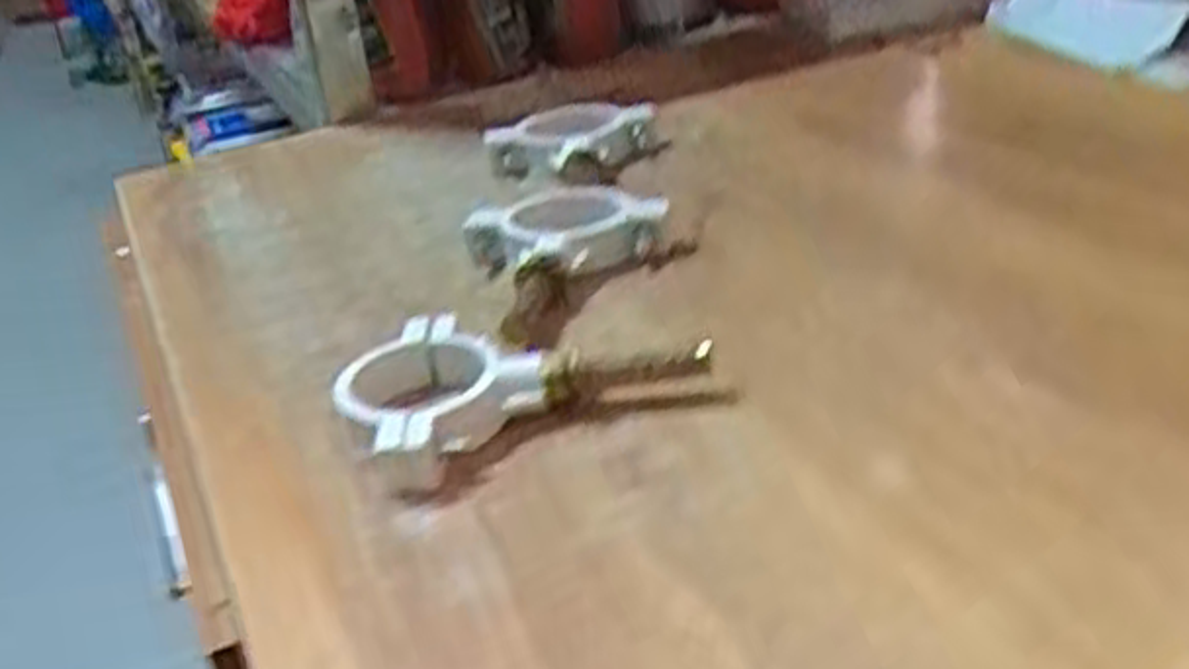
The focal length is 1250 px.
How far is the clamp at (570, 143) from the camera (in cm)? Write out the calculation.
Edge pixels: (483, 142), (654, 142)
True size ≈ 8.8 cm
Size in pixels = 654 - 483 = 171 px
Depth = focal length × true size / size in pixels = 1250 × 8.8 / 171 = 64.3 cm
